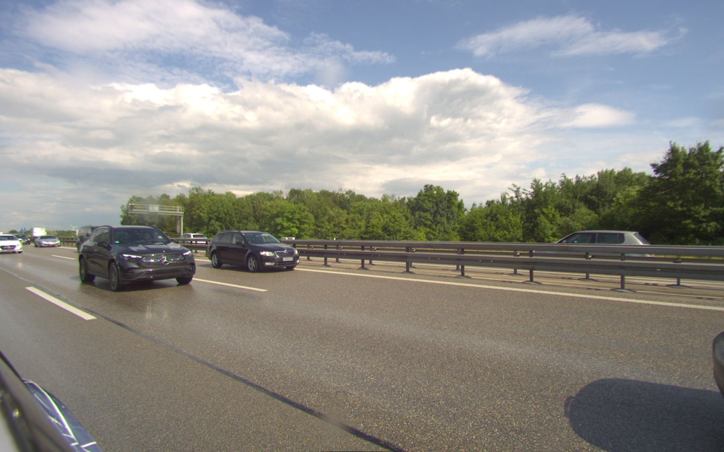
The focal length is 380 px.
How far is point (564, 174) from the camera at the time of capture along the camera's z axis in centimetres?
6824

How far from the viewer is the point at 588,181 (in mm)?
58082

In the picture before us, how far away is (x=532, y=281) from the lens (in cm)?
995

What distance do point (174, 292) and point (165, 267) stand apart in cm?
120

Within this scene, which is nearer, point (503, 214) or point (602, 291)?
point (602, 291)

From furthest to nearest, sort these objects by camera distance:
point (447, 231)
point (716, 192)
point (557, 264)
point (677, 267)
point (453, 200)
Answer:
point (453, 200), point (447, 231), point (716, 192), point (557, 264), point (677, 267)

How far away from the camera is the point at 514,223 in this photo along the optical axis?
1981 inches

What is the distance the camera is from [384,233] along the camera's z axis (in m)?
60.5

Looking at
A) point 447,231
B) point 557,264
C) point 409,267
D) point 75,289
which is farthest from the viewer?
point 447,231

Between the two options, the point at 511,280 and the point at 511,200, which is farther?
the point at 511,200

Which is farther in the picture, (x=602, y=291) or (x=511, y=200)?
(x=511, y=200)

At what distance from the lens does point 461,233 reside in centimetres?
6785

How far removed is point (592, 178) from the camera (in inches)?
2413

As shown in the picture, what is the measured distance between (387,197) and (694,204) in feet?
178

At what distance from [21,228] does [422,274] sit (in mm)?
94163

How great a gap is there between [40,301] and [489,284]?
34.8ft

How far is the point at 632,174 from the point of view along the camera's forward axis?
59.3 metres

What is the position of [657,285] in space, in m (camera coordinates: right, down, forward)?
(7.68, 1.50, 9.58)

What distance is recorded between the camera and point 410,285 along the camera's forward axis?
9.68 meters

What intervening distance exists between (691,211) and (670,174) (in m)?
3.46

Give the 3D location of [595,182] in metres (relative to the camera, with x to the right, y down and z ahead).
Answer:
(38.53, -6.63, 60.63)

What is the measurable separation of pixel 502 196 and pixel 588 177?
14.1 m

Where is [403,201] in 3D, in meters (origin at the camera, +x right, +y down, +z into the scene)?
(9.48, -4.53, 75.58)
